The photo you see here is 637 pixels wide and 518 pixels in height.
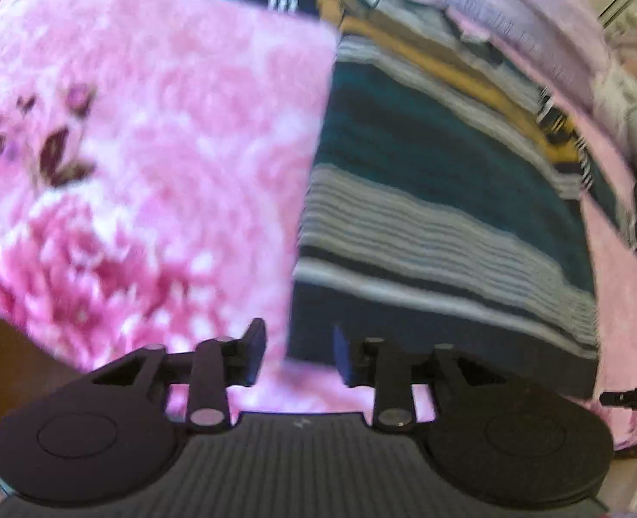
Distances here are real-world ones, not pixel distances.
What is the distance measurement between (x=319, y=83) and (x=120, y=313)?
0.866 ft

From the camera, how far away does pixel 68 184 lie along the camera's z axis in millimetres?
167

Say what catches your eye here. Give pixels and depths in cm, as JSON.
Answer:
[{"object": "pink flowered bedspread", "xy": [148, 146], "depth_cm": 20.0}, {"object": "pale lilac fabric", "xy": [504, 14], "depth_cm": 44.4}]

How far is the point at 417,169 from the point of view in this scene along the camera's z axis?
263 millimetres

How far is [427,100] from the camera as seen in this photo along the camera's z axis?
0.304 m

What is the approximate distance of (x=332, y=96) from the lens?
0.268 metres

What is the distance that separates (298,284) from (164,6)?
0.368 metres

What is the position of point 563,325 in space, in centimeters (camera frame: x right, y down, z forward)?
(28.2, 7.8, 27.9)

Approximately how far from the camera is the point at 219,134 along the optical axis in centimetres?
22.5

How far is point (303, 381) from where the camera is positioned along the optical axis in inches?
7.34

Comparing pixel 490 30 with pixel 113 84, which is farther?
pixel 490 30

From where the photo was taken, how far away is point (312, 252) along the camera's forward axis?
21.2 cm

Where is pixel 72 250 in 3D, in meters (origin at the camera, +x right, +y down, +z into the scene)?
(-0.157, -0.005, 0.159)

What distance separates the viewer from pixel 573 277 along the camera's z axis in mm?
314

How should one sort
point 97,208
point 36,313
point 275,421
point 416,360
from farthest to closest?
point 97,208, point 36,313, point 416,360, point 275,421

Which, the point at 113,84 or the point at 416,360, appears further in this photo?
the point at 113,84

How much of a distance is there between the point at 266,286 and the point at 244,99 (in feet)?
0.540

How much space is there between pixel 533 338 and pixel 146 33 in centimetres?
50.2
